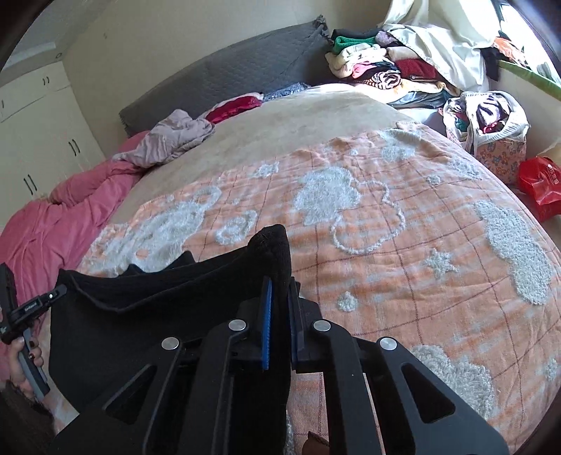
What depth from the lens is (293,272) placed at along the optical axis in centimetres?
20.7

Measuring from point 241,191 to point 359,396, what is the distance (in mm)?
372

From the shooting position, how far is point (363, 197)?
257mm

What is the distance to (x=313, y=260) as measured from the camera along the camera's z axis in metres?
0.209

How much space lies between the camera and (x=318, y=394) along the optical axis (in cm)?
11.7

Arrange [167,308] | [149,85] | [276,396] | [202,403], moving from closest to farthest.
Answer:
1. [202,403]
2. [276,396]
3. [167,308]
4. [149,85]

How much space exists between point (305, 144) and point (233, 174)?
178 millimetres

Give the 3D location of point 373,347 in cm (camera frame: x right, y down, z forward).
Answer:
(3.4, 4.2, 6.4)

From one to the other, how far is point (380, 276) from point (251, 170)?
0.353 metres

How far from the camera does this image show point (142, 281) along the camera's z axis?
0.203 metres

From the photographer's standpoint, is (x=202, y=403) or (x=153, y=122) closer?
(x=202, y=403)

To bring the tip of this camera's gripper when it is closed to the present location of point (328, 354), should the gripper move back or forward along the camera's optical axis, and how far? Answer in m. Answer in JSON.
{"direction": "back", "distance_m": 0.066}

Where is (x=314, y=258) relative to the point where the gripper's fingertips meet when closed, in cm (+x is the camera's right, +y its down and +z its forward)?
(3.4, -0.8, 8.2)

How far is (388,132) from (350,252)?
33.6 cm

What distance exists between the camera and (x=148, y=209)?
1.621 ft

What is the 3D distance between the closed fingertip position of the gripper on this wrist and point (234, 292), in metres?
0.046

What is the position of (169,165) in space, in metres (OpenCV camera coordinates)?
(-0.495, -0.296, 0.861)

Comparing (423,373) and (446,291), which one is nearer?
(423,373)

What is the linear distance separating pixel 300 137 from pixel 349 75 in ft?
3.387

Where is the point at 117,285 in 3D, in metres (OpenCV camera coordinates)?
(-0.203, 0.071, 0.210)

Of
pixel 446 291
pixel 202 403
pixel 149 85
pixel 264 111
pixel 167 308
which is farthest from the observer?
pixel 149 85

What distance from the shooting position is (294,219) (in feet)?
0.884

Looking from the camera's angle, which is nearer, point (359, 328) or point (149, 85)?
point (359, 328)

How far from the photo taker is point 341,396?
4.2cm

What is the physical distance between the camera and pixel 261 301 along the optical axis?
0.301 ft

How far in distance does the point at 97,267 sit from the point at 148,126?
192.3 cm

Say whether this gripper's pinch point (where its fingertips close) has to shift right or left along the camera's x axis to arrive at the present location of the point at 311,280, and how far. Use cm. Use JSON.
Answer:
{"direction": "right", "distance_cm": 2.9}
